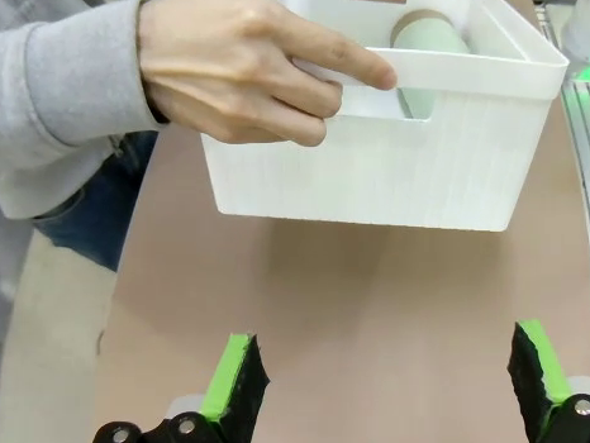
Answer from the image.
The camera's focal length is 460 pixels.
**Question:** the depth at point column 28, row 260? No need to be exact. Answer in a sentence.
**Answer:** The estimated depth of point column 28, row 260 from the camera is 1764 millimeters.

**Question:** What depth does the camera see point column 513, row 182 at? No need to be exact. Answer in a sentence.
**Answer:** The depth of point column 513, row 182 is 328 millimeters.

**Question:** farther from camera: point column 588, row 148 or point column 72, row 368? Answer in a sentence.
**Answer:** Of point column 588, row 148 and point column 72, row 368, the one sitting further away is point column 72, row 368.

